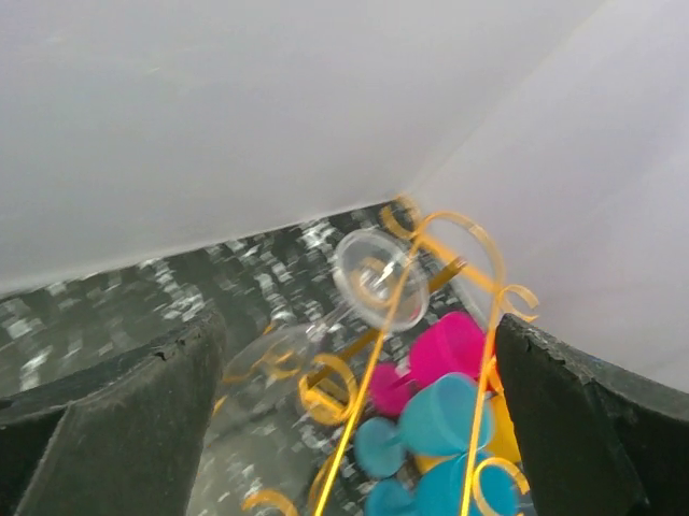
From where the picture was taken, the surface at <512, 40> is about 630 mm away.
From where the picture was taken, the surface at <482, 252> is about 893 mm away.
In camera coordinates, the surface at <641, 89> has a depth of 648 mm.
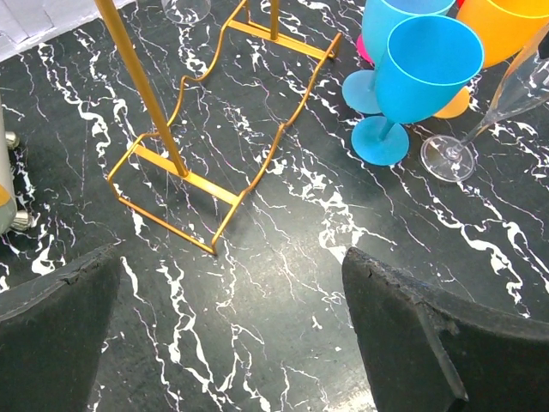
From where the picture was taken, the surface at <77, 209> is about 452 mm away.
From where the picture was taken, the surface at <19, 337> is about 74 mm away.
In camera coordinates, the surface at <245, 285> has a depth of 429 mm.
